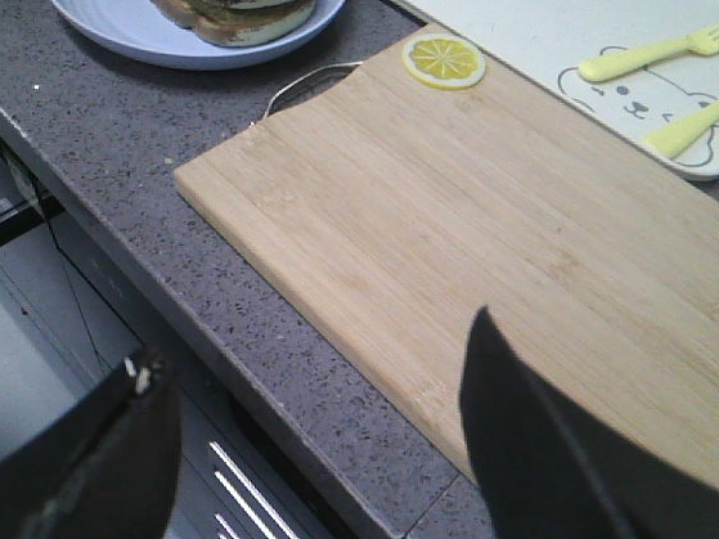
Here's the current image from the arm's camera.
- move to the light-blue plate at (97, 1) in tool frame (inches; use signs: + is right and up and forward): (-6.2, 2.1, 15.6)
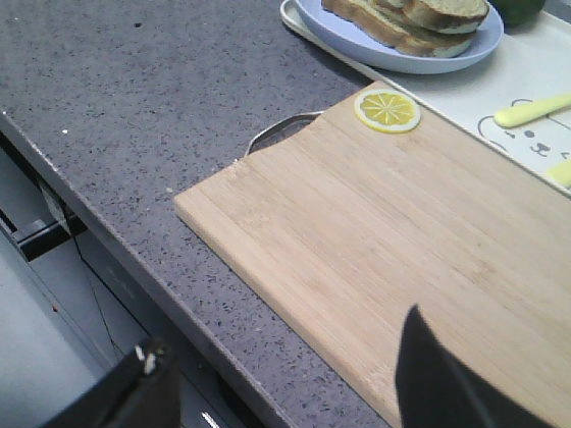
- move to the light-blue plate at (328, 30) in tool frame (inches; use signs: + is right and up and forward): (1.8, 3.3, 16.0)
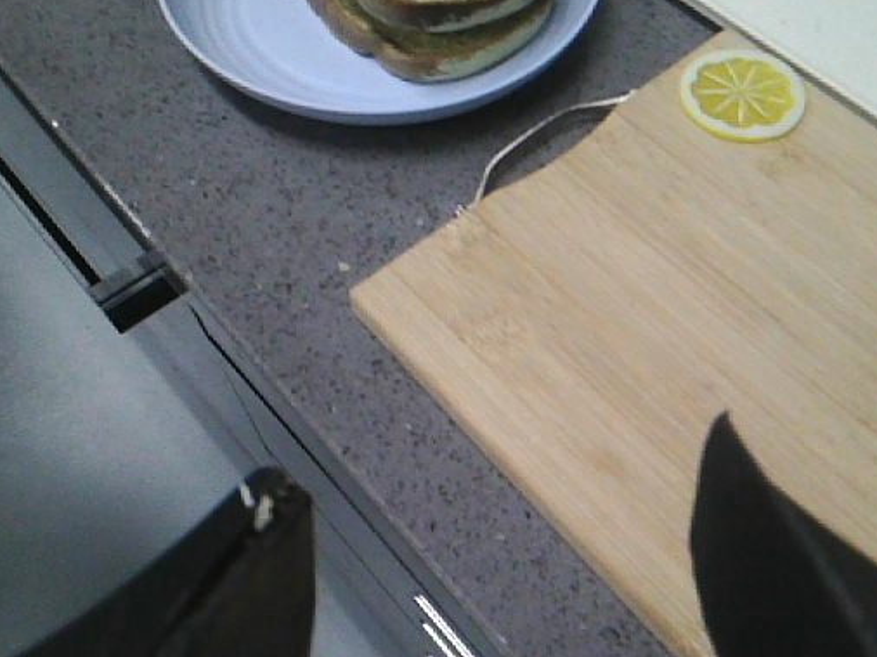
- move to the light-blue plate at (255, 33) in tool frame (inches; positive means right and up and forward): (-4.8, 1.6, 14.2)
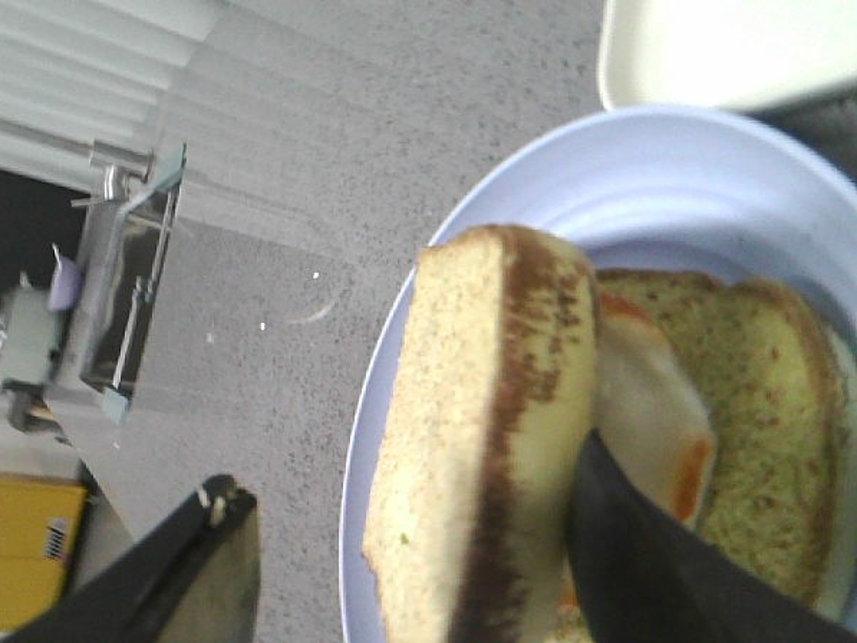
- move to the bread at (757, 355) in tool frame (inches; count right and up and forward as positive): (3.0, 0.4, 1.9)
